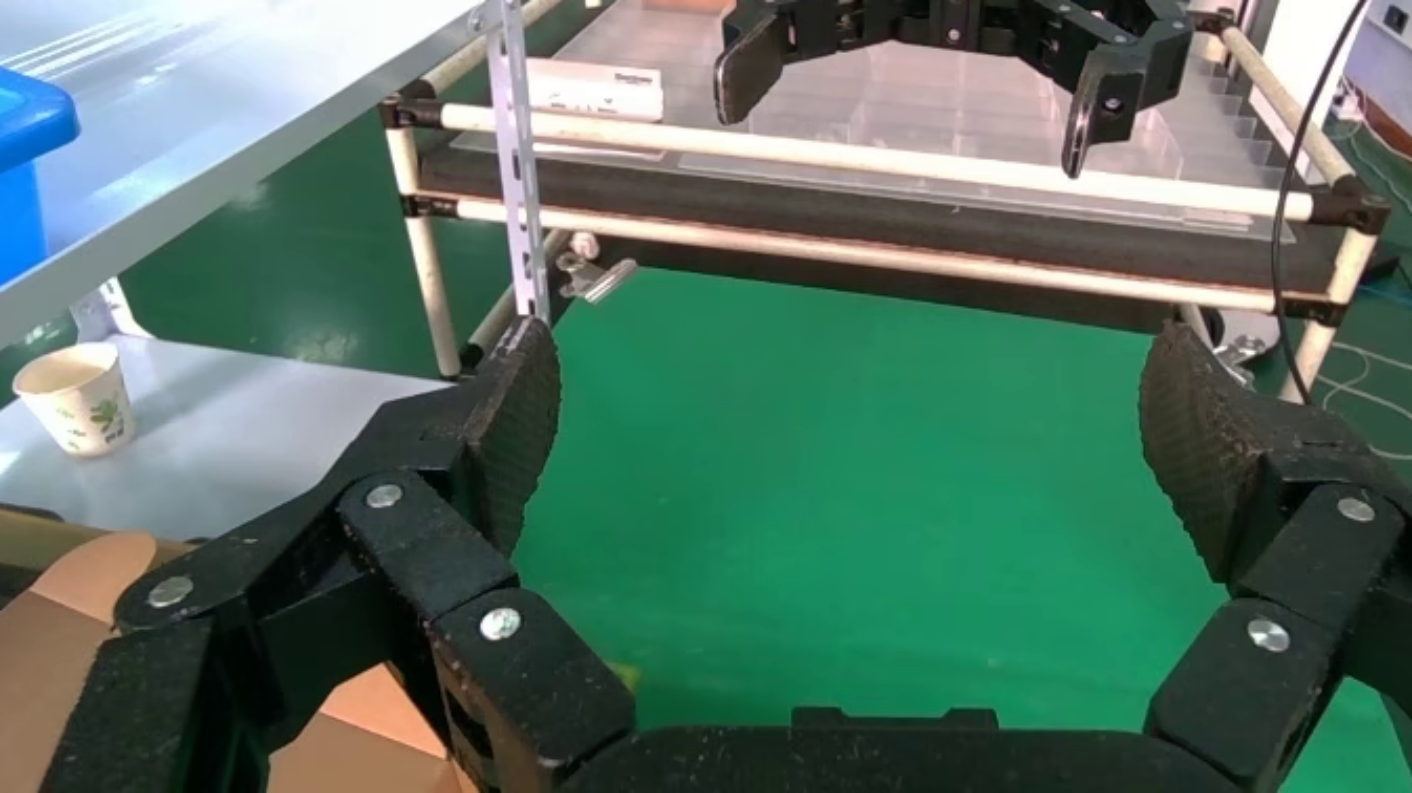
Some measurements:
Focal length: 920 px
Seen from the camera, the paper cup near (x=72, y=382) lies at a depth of 75 cm.
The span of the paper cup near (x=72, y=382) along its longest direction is 9 cm.
